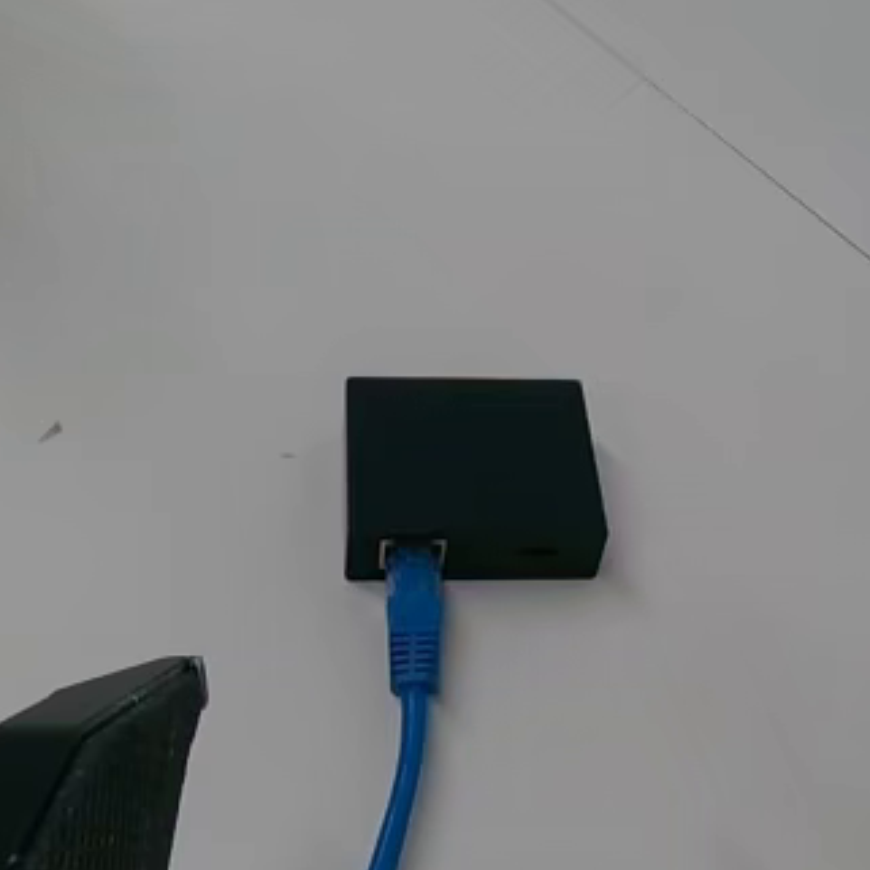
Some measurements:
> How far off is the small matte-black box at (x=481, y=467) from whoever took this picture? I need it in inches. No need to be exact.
~9 in
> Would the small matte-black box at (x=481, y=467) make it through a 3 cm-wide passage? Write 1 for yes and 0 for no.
0
